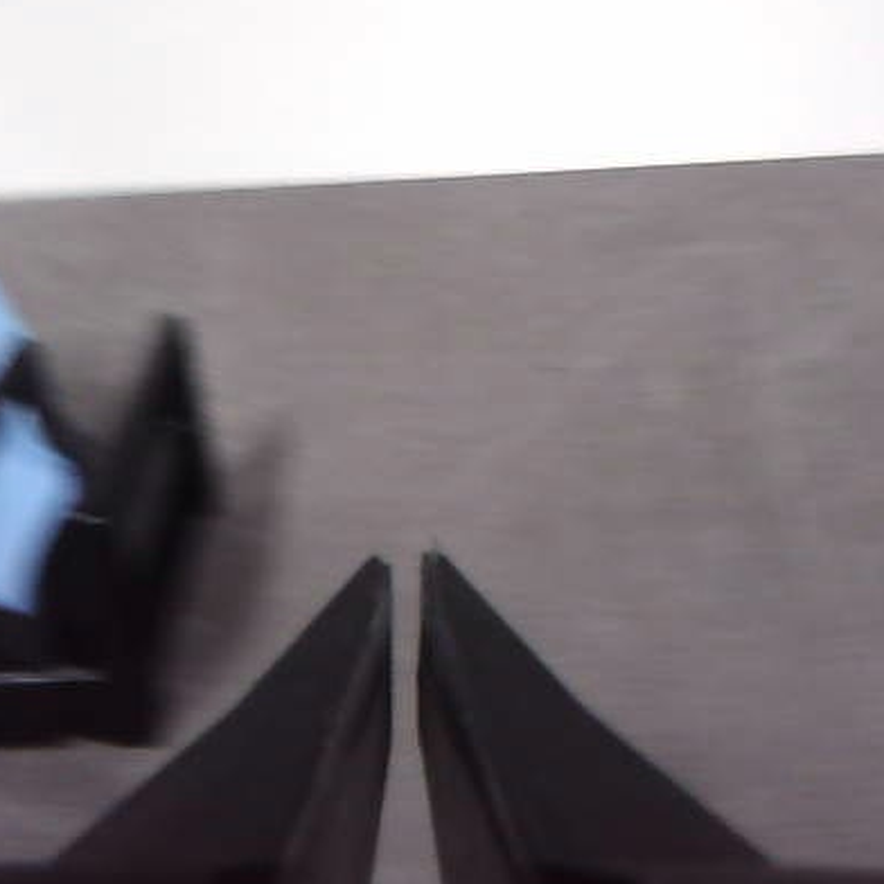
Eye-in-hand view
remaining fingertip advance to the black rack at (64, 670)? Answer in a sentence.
The remaining forward travel before the fingers are even with the black rack at (64, 670) is 13.2 centimetres.
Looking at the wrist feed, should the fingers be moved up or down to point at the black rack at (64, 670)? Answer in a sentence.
Seen from the hand camera, aiming at the black rack at (64, 670) calls for a shift down.
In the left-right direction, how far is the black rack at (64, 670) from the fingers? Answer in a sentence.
The side-to-side move that centers the gripper on the black rack at (64, 670) is 9.6 centimetres to the left.
